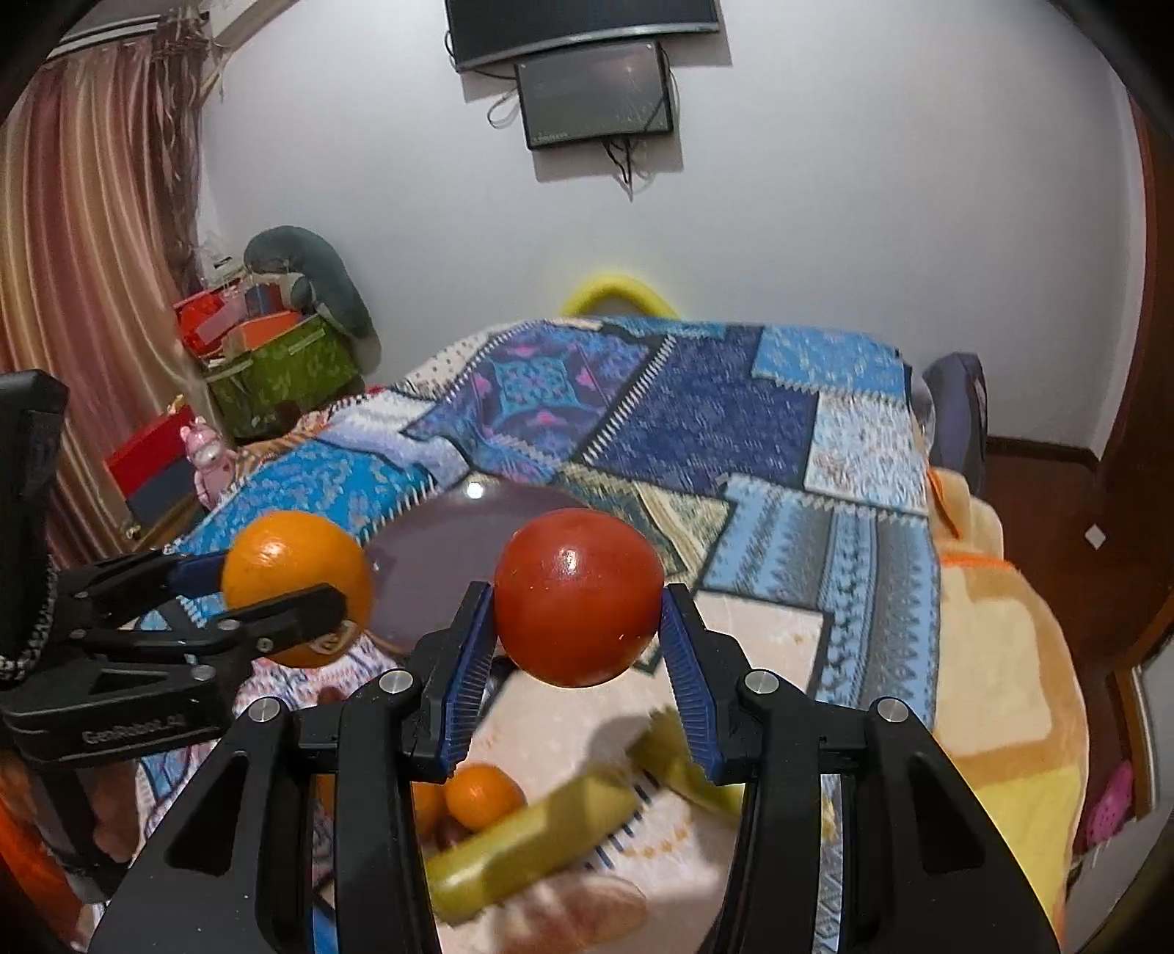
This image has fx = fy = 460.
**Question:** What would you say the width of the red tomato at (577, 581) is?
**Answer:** About 4.2 cm

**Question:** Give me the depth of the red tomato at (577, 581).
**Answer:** About 10.5 cm

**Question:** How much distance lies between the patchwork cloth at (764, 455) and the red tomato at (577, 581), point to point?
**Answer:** About 34.9 cm

